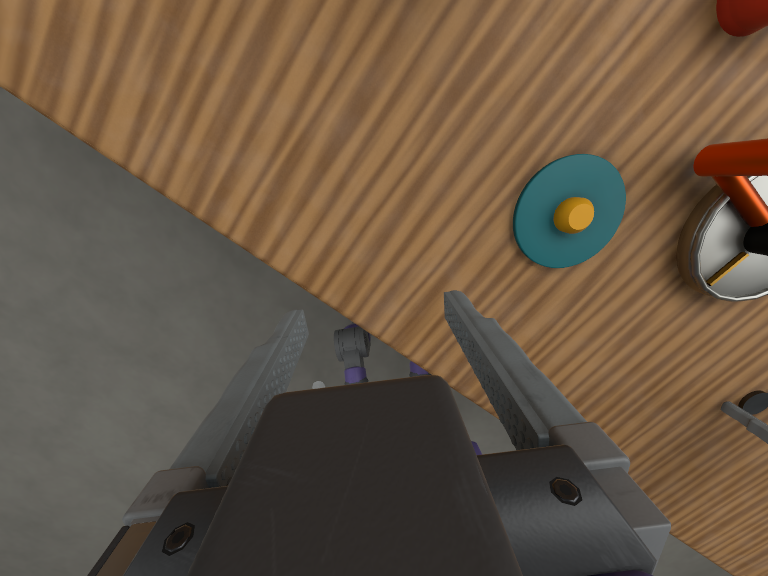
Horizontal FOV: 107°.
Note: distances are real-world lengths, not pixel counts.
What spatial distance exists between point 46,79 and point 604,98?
55.3cm

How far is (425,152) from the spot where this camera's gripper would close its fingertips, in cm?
22.1

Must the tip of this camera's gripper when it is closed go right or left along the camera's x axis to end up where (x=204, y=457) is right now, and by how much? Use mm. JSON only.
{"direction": "left", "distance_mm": 42}

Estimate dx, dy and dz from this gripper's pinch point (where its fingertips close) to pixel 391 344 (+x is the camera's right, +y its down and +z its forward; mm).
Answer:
(15, 63, 226)

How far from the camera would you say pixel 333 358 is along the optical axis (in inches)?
53.33

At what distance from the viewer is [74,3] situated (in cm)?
25.4

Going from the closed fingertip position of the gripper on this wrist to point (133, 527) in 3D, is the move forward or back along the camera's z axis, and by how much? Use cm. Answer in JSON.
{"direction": "back", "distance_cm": 10.8}

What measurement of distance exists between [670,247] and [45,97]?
27.89 inches

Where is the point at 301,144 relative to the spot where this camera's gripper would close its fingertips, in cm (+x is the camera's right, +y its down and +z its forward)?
(-8.2, -16.6, 13.4)

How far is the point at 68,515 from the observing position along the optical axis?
1.648 m

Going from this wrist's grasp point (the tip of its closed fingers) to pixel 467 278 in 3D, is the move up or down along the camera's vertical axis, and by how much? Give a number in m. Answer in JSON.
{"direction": "up", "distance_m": 0.027}

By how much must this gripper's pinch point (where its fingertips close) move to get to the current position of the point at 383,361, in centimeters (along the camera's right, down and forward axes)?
(0.3, 33.8, 120.5)

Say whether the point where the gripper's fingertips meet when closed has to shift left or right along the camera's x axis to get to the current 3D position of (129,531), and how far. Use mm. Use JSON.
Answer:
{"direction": "left", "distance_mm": 48}

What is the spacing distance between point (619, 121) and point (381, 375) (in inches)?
50.36

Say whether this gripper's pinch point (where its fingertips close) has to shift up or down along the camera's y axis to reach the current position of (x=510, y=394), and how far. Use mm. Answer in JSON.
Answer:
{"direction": "down", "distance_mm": 17}

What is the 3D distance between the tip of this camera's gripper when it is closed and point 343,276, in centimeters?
19.5

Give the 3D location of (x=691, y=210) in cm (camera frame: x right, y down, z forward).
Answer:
(37.2, -9.4, 34.5)

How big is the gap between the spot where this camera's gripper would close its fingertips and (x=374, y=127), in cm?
22.5

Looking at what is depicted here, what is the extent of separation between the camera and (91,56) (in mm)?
268

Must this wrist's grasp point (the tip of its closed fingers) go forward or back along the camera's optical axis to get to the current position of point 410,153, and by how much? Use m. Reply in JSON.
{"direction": "forward", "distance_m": 0.142}
